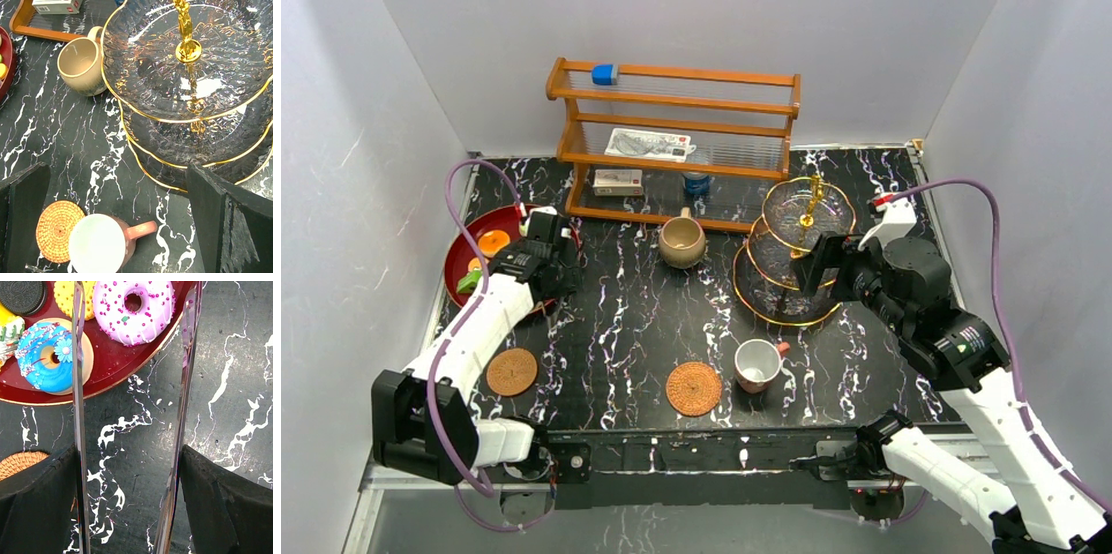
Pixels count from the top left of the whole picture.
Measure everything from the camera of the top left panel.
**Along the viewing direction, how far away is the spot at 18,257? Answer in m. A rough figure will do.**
0.10 m

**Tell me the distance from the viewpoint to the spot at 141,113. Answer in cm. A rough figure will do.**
20 cm

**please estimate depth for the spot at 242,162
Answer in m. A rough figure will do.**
0.38 m

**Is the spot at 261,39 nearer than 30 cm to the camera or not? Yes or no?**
Yes

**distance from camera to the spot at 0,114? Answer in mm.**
574 mm

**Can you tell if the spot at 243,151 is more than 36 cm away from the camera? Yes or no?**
No

